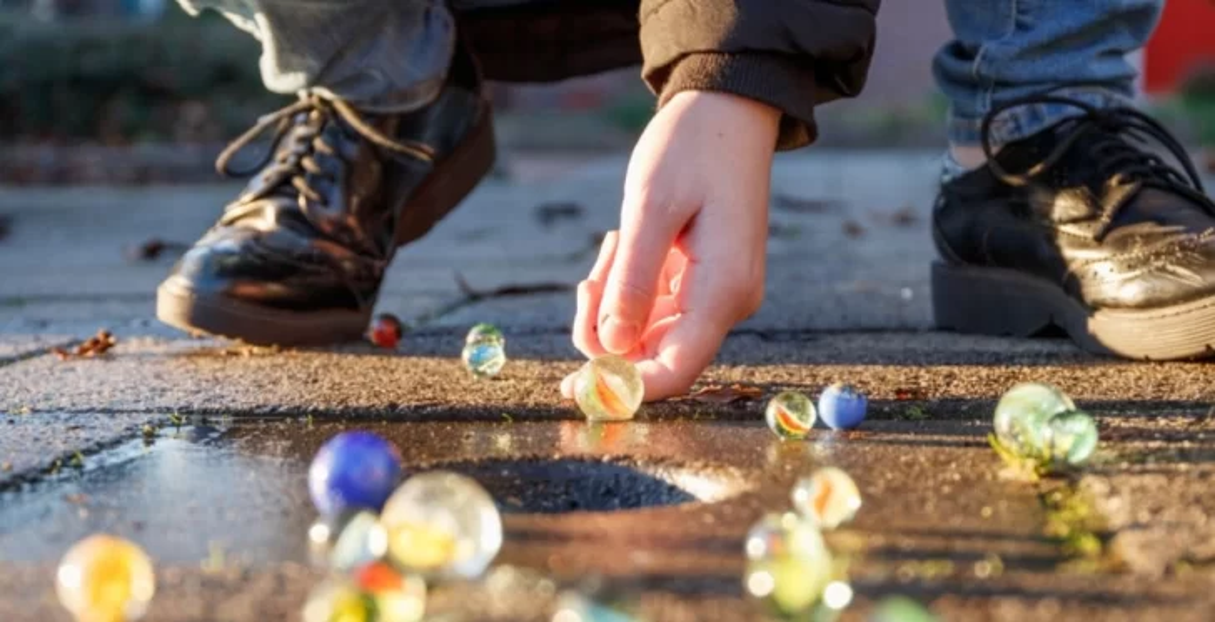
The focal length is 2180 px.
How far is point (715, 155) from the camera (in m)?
0.724
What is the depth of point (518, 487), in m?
0.680
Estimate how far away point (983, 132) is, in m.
0.908
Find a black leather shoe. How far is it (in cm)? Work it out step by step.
Position in the image: (327, 214)
Opposite edges: (181, 327), (481, 94)
Span in the image = sqrt((481 - 181)**2 + (327 - 94)**2) = 380 px
True span ~ 16.0 cm
Distance from the camera = focal length * true span / span in the image = 2180 * 16.0 / 380 = 91.8 cm
